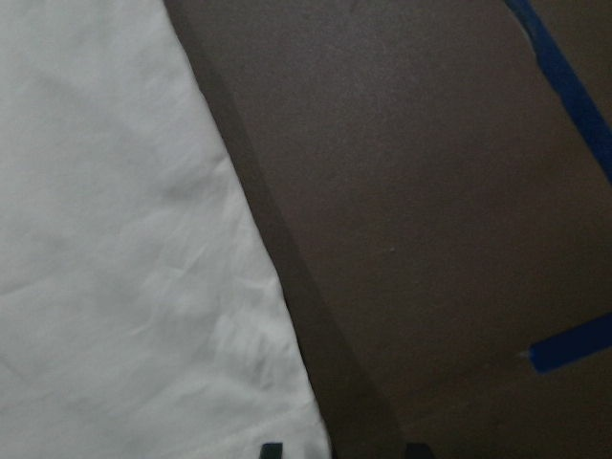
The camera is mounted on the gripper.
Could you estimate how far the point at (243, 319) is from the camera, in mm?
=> 172 mm
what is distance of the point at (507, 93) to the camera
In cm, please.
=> 17.3 cm
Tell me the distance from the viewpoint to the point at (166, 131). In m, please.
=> 0.195 m
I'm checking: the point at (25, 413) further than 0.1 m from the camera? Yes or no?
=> Yes
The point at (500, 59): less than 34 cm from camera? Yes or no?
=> Yes
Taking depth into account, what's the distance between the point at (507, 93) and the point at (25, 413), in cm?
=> 23.6 cm
